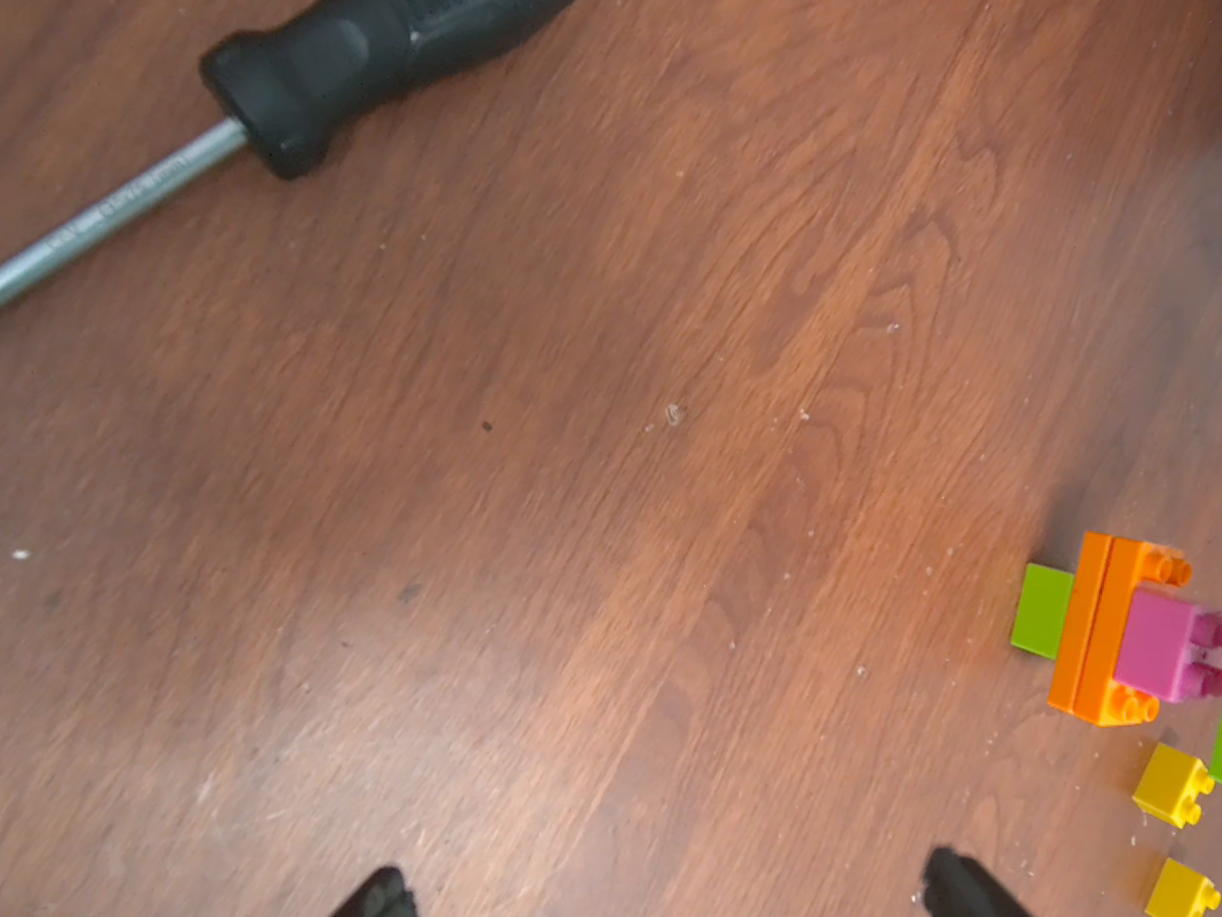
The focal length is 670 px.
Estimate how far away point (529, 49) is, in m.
0.154
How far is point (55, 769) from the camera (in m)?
0.131
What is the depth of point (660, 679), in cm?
19.5
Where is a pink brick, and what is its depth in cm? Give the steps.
Pixel: (1179, 639)
Edges: (1166, 699), (1189, 602)
Size in the image = √((1189 - 1166)² + (699 - 602)²) = 100 px
Physical size ≈ 3.2 cm
Depth = focal length · physical size / size in the image = 670 · 3.2 / 100 = 21.4 cm
